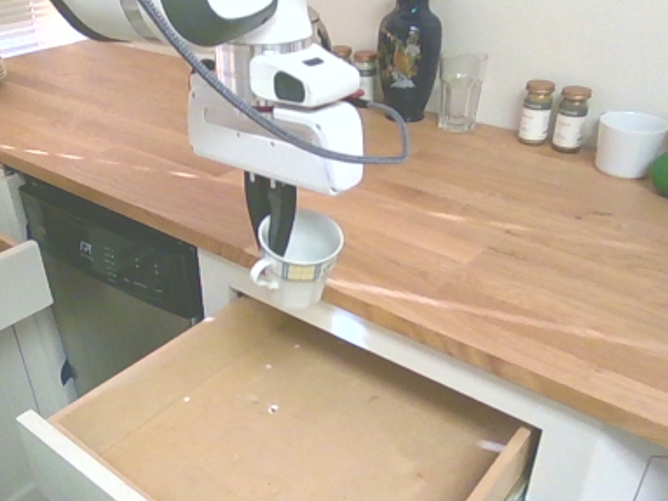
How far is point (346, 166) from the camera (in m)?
0.584
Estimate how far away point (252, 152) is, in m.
0.644
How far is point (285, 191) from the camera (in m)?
0.649
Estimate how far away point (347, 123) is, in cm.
57.6
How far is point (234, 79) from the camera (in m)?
0.585
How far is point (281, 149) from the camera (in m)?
0.616
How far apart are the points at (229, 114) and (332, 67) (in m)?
0.120
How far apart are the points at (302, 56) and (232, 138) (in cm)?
11.3
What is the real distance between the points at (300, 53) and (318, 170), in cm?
9.9
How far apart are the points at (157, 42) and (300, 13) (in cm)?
12.7
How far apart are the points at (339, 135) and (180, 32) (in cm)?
15.4
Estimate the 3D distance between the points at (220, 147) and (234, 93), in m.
0.088
